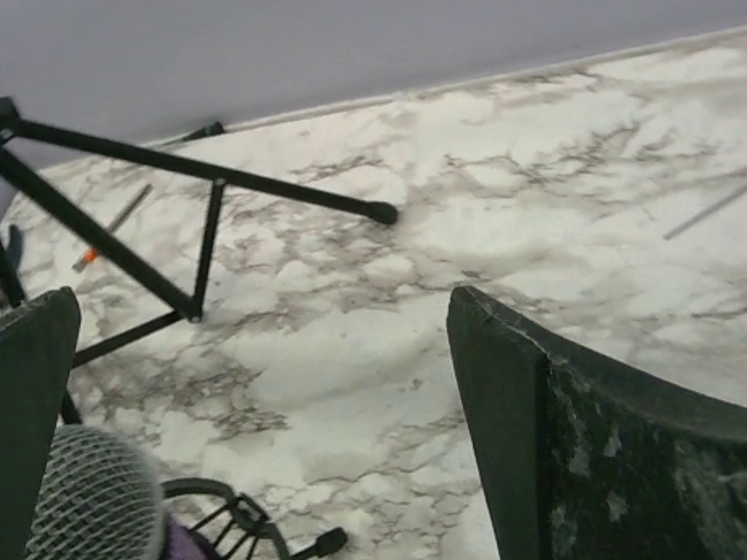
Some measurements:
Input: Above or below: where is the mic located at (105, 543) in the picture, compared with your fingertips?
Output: below
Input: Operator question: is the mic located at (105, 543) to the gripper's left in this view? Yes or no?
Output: yes
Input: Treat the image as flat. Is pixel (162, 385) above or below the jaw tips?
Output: below
